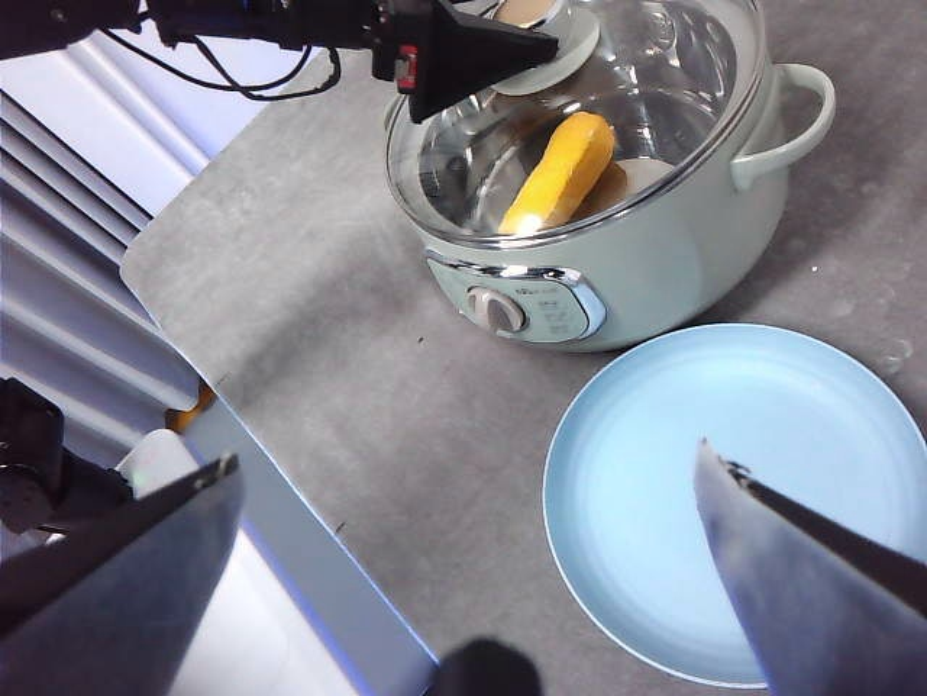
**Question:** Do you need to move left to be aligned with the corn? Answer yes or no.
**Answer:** No

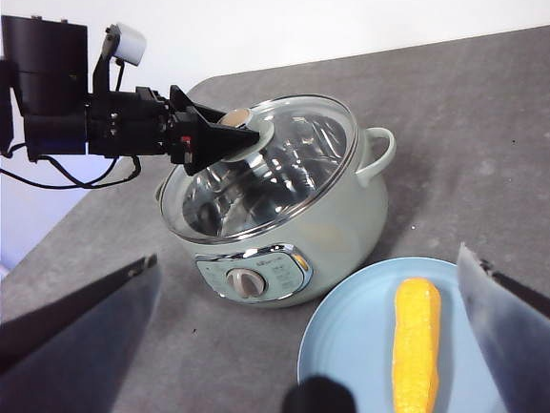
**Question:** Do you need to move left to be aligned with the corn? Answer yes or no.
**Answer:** No

